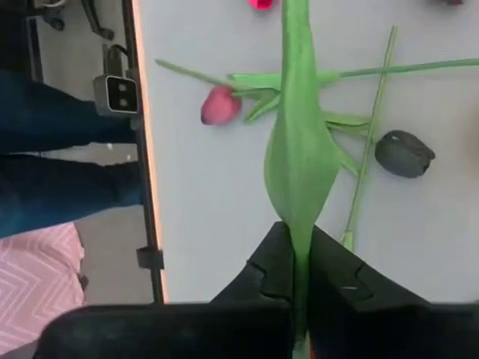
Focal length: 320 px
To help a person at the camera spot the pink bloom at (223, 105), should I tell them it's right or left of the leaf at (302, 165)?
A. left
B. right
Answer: A.
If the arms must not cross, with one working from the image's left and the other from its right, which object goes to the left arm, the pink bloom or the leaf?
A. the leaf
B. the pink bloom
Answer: B.
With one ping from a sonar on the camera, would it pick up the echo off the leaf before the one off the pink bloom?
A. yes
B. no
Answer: A.
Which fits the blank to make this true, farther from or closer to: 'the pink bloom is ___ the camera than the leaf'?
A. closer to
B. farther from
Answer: B.
